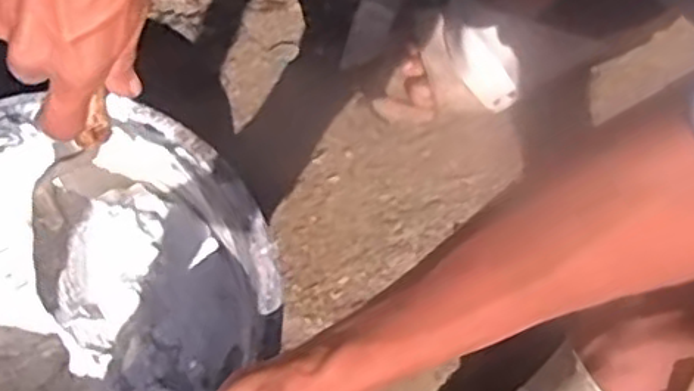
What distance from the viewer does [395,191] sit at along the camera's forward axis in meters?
0.683

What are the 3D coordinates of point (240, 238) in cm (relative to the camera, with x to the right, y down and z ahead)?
(-6.4, 2.6, 48.7)

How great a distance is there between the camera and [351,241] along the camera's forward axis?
65.8 cm

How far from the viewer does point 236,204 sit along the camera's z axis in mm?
478

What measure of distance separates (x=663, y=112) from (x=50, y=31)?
0.252 metres

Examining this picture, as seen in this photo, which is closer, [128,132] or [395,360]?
[395,360]

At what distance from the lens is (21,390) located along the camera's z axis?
0.555 m

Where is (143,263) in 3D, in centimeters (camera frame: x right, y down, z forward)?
(-12.6, 4.2, 49.6)

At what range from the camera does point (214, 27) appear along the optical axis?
2.461 feet

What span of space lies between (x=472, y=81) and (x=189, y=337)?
0.323 meters

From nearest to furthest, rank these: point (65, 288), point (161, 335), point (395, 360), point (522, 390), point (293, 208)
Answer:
point (395, 360), point (65, 288), point (161, 335), point (522, 390), point (293, 208)

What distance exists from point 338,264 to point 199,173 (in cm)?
18.5

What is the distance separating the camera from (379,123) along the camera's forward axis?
0.712m

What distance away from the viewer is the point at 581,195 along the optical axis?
355 mm

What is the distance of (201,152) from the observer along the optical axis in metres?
0.486

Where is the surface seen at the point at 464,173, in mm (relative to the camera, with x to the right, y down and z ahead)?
(95, -18, 695)

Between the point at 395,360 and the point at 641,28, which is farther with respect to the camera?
the point at 641,28

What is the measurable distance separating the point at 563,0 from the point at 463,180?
0.157 m

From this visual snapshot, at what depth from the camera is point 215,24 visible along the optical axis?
2.467 feet

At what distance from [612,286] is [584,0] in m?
0.364

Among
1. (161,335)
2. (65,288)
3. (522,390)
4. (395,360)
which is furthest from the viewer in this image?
(522,390)

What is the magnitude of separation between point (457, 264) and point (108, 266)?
0.734 feet
